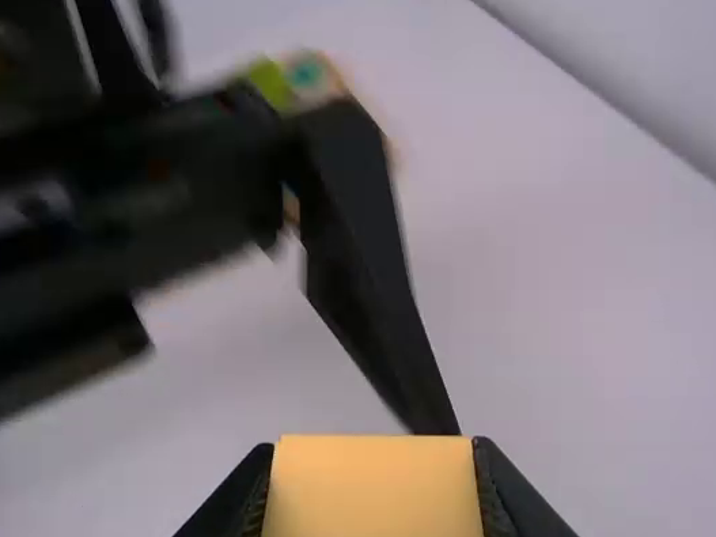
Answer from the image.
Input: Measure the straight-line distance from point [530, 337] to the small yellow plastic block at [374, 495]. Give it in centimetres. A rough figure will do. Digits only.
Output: 31
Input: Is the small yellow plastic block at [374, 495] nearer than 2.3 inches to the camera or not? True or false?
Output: false
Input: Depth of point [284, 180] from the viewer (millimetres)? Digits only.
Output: 144
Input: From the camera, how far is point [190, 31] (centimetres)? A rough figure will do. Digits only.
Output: 75
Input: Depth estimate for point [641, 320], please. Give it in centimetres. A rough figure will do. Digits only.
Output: 35
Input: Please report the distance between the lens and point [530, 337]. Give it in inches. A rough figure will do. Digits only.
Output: 14
